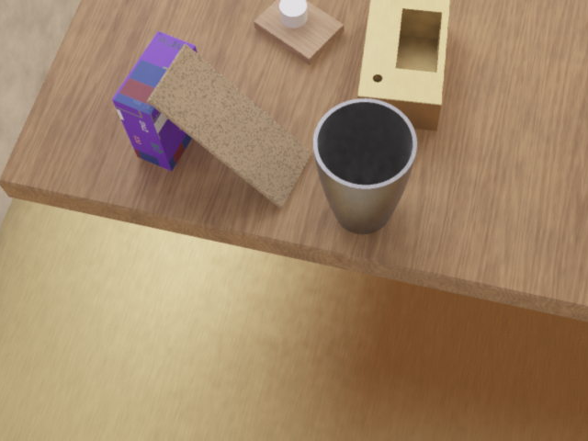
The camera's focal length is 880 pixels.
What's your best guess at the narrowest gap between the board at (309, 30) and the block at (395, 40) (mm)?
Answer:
22 mm
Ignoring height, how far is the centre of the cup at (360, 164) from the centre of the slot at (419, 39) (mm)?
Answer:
145 mm
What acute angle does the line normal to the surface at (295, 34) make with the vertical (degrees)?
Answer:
0°
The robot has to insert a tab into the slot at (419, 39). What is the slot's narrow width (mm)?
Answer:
34 mm
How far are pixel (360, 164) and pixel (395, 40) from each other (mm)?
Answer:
115 mm
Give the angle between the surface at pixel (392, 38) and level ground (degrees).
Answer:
0°
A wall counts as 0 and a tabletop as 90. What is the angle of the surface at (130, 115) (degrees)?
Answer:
0°
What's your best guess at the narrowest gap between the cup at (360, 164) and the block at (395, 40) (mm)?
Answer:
49 mm
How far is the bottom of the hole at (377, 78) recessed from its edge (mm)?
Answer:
7 mm
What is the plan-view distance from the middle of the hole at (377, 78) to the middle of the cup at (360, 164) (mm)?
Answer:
99 mm
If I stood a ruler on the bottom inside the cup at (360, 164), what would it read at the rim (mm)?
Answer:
101 mm
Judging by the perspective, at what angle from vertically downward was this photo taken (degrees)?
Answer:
25°
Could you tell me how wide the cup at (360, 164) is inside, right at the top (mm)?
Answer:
68 mm
